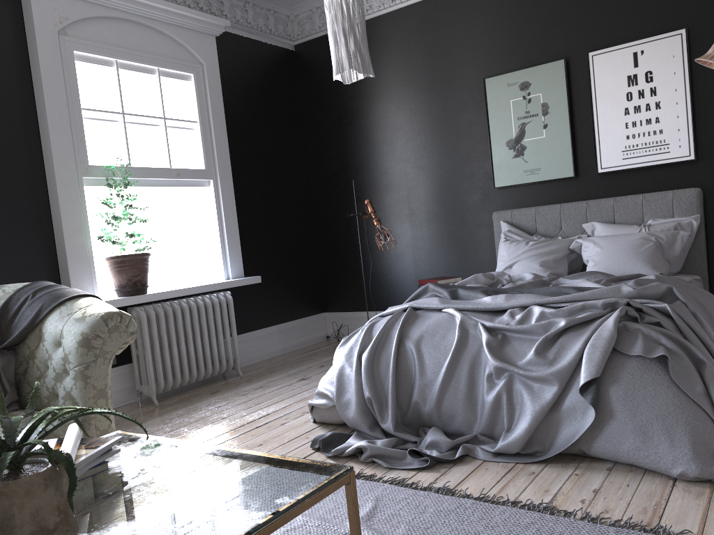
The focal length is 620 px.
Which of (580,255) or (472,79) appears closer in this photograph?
(580,255)

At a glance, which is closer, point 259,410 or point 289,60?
point 259,410

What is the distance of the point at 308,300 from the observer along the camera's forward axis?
7294 millimetres

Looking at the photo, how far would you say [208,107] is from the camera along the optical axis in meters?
6.03

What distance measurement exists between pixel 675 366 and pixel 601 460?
57 cm

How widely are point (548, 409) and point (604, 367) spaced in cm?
34

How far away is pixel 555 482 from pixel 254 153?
493 cm

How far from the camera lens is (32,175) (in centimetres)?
470

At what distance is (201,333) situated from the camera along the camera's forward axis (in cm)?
569

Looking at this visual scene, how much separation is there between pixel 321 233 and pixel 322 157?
893mm

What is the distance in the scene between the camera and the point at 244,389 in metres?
5.29

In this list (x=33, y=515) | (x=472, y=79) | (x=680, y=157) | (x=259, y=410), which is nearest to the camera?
(x=33, y=515)

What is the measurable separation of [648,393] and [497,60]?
408cm

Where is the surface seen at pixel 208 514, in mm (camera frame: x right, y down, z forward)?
(-357, 566, 1490)

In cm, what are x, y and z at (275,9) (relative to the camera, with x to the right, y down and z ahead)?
(-91, -304, 694)

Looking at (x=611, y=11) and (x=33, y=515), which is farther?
(x=611, y=11)

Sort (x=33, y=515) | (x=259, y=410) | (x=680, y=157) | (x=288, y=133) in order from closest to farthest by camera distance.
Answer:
(x=33, y=515)
(x=259, y=410)
(x=680, y=157)
(x=288, y=133)

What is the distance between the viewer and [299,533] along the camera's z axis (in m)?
2.54

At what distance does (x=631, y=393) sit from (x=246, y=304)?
4353 millimetres

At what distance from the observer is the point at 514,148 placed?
590 cm

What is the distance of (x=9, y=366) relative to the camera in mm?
3429

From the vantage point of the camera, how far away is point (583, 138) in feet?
18.3

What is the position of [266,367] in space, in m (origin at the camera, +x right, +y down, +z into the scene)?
(-0.91, 0.88, 6.17)
